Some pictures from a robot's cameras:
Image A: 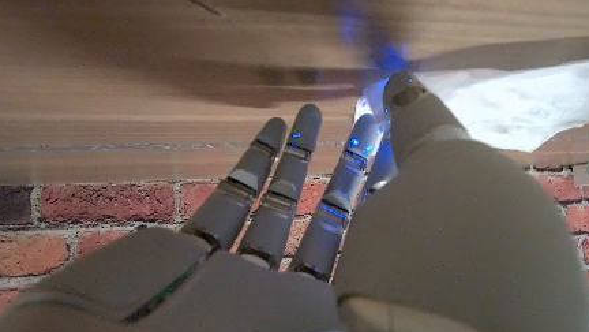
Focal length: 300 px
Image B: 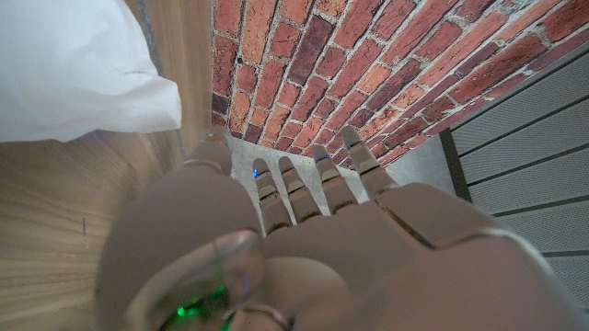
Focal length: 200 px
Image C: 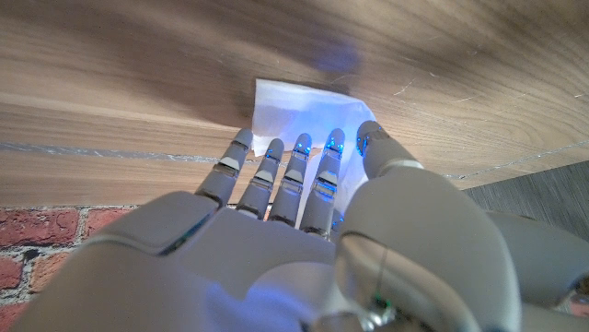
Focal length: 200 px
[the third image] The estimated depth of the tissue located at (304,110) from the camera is 16 cm.
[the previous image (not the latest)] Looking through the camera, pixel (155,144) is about 31 cm away.
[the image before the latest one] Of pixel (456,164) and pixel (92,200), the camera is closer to pixel (92,200).
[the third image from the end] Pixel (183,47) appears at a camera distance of 12 cm.
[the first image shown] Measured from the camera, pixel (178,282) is 7 cm away.
